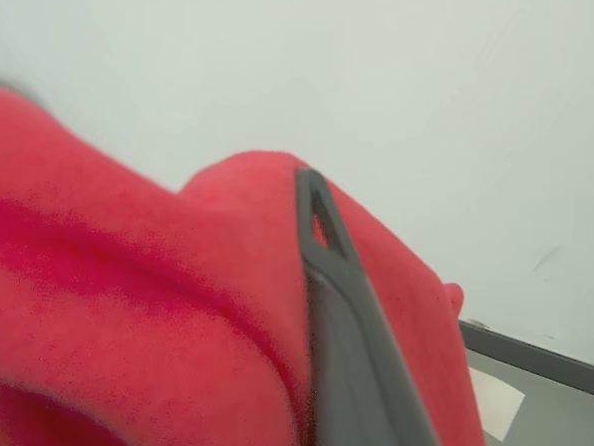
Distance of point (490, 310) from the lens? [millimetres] ~675 millimetres
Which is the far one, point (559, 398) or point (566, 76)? Point (559, 398)
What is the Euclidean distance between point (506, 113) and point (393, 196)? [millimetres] ~185 millimetres
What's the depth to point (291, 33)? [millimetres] ~547 millimetres
